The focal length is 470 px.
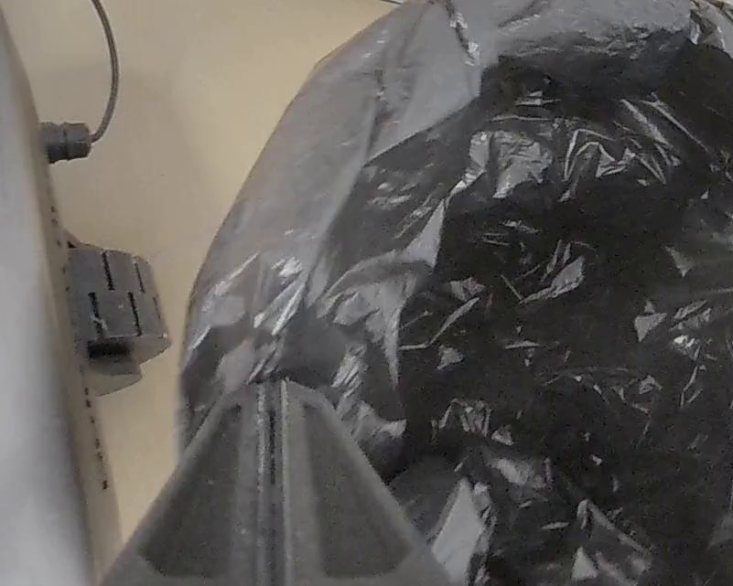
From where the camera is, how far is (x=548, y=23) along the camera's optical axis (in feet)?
0.381

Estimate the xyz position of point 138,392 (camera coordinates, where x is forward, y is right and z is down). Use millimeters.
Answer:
(308, -151, 75)

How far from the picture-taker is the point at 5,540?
9.3 centimetres

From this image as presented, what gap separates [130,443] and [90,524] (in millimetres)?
206

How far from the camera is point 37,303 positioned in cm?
11.8

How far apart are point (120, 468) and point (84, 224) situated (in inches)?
7.40

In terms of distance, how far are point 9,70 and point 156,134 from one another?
0.234 meters

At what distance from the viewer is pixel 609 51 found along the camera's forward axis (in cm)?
12.9

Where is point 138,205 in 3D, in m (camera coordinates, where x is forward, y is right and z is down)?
(0.344, -0.180, -0.063)

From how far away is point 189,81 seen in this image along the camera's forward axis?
0.374 metres

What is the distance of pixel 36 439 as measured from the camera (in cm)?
10.6

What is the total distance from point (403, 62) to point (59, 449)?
135mm

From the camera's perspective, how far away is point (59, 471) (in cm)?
11.0

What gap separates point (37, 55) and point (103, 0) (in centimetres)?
9.6

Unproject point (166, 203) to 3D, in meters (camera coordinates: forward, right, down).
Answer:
(0.348, -0.157, -0.066)

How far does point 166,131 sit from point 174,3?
161mm

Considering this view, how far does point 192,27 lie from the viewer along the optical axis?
0.388 meters

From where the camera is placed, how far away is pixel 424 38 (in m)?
0.108
